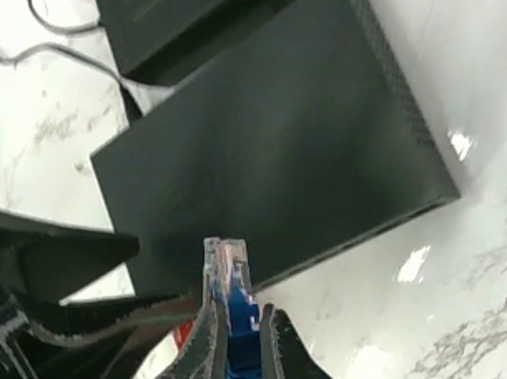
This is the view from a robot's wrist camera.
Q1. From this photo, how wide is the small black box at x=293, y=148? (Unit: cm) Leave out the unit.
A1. 10.0

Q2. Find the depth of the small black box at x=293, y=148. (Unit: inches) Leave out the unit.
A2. 10.5

